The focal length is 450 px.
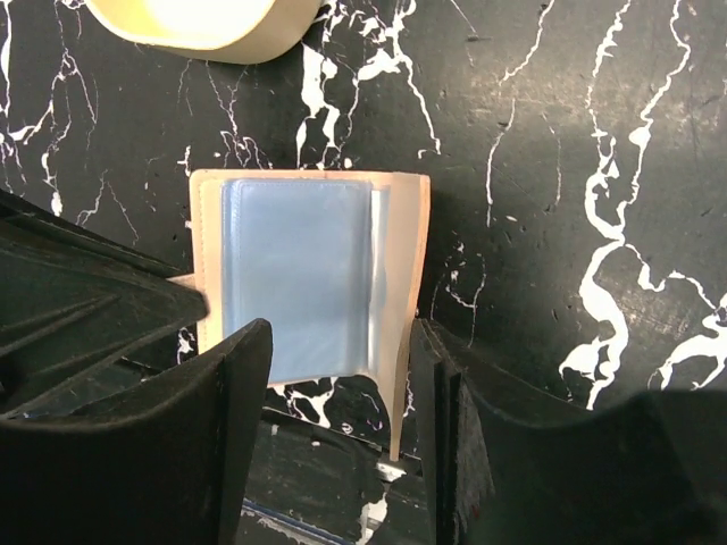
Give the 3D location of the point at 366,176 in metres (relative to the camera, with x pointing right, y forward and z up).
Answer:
(0.001, 0.201, 0.045)

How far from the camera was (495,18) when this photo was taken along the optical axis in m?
0.180

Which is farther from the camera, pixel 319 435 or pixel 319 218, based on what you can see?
pixel 319 435

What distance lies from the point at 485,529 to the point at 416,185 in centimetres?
12.3

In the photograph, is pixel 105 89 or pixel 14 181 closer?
pixel 105 89

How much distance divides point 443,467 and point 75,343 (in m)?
0.141

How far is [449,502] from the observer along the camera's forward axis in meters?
0.088

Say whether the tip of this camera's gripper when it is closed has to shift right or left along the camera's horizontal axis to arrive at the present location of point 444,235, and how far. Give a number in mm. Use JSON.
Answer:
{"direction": "right", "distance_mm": 45}

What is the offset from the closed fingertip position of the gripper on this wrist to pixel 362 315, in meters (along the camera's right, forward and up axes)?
(0.007, 0.064, -0.001)

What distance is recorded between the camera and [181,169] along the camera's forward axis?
24.0 centimetres

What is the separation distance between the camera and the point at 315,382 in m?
0.246

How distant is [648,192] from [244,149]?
18.4 centimetres

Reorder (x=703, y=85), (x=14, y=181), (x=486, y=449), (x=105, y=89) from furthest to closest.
1. (x=14, y=181)
2. (x=105, y=89)
3. (x=703, y=85)
4. (x=486, y=449)

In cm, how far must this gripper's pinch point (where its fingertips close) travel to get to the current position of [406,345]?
5.0

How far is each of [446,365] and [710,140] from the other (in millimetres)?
151

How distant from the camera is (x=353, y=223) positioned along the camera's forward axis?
0.653 ft

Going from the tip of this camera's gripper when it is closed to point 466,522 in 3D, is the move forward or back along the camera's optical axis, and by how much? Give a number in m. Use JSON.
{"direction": "back", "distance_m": 0.071}

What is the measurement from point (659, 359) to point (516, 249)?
3.05 inches

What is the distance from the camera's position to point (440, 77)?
191 mm

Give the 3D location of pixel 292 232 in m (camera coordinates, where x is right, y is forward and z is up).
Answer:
(-0.030, 0.189, 0.019)

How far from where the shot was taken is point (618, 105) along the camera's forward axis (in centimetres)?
17.4

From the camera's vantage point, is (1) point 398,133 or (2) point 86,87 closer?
(1) point 398,133

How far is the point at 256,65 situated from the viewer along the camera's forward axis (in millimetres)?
214

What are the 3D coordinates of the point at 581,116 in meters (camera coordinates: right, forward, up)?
(0.088, 0.179, 0.065)

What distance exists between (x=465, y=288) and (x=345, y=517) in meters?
0.158

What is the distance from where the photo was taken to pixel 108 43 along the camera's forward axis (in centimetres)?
23.5

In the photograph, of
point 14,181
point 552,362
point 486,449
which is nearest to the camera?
point 486,449
